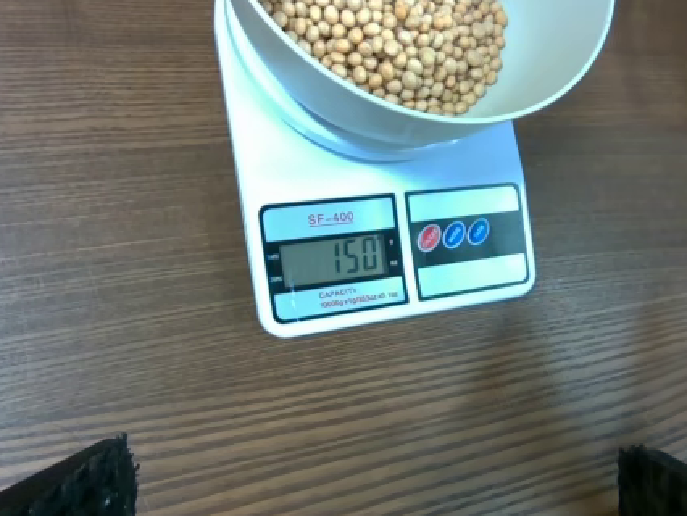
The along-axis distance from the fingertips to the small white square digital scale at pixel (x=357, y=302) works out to 15.6 cm.
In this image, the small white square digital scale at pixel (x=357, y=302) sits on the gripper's left.
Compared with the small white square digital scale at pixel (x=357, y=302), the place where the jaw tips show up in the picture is lower.
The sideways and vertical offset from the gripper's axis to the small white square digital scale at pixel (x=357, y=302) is 1.6 cm left and 4.7 cm down.
